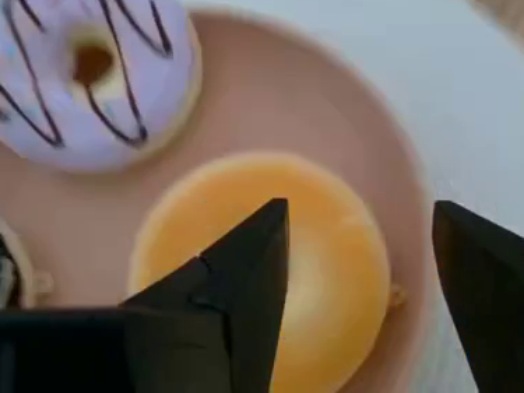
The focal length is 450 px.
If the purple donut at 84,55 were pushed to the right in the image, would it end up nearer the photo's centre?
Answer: yes
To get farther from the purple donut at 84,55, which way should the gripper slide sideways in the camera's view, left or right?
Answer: right
